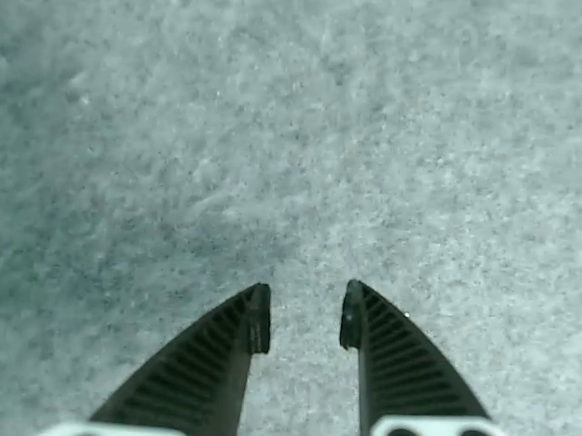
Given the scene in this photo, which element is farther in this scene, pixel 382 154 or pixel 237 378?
pixel 382 154

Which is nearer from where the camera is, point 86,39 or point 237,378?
point 237,378

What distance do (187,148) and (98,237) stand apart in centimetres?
4.4

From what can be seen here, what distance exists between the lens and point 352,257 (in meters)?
0.151

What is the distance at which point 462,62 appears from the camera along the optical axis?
14.3 centimetres

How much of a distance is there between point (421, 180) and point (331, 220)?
0.110 ft

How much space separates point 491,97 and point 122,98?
12.4cm

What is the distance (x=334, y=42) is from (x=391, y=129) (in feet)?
0.113

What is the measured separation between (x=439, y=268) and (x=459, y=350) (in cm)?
3.0

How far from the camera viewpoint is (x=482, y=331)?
0.500 feet

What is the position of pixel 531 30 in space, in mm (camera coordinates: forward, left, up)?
(142, -80, 63)

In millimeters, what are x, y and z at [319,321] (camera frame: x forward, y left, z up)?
(154, -10, -37)

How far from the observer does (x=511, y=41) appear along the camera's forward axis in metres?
0.143

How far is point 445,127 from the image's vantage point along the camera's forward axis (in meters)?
0.145

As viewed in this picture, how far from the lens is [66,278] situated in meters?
0.155

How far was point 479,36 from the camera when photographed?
14.3cm

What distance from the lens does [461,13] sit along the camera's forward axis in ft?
0.468

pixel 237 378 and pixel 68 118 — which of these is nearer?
pixel 237 378

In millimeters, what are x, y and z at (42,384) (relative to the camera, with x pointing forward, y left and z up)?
(158, 89, -60)

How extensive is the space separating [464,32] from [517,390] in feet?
0.415

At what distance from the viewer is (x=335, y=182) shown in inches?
5.84
